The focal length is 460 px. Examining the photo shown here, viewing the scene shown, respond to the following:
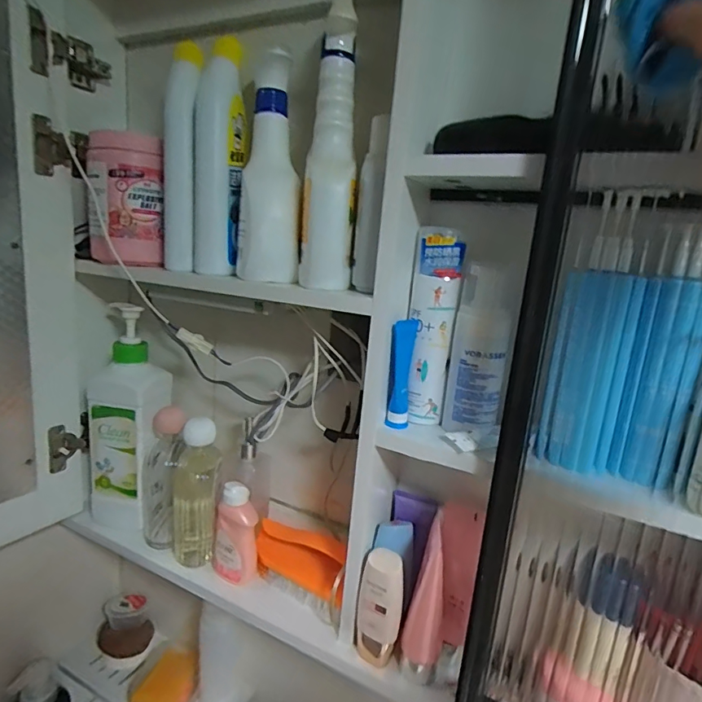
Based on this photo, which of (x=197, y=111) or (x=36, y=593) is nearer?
(x=197, y=111)

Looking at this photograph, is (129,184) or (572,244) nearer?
(572,244)

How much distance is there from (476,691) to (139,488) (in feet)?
1.386

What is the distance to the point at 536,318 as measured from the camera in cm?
32.5

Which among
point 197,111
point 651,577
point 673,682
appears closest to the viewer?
point 673,682

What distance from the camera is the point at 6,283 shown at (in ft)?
2.888

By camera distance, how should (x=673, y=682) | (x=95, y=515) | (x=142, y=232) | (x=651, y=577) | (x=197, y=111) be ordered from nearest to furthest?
(x=673, y=682)
(x=651, y=577)
(x=197, y=111)
(x=142, y=232)
(x=95, y=515)

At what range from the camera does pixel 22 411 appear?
53.4 centimetres

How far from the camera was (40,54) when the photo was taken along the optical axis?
504mm

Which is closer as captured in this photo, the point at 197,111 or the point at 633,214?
the point at 633,214

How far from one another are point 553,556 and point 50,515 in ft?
1.875

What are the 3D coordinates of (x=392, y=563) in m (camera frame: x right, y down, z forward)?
(0.037, 0.190, 0.413)

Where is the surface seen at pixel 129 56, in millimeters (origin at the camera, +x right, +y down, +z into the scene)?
(-291, -388, 611)

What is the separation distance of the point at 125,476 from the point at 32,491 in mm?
101

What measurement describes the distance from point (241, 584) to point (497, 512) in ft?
1.026

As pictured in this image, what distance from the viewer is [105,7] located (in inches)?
23.39

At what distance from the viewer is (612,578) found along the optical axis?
0.396m

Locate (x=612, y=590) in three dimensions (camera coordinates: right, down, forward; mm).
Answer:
(223, 205, 397)

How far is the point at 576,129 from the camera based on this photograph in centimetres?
29.8

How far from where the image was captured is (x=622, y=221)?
35.4 centimetres

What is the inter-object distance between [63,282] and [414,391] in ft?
1.420

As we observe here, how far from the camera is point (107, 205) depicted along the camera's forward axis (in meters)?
0.502
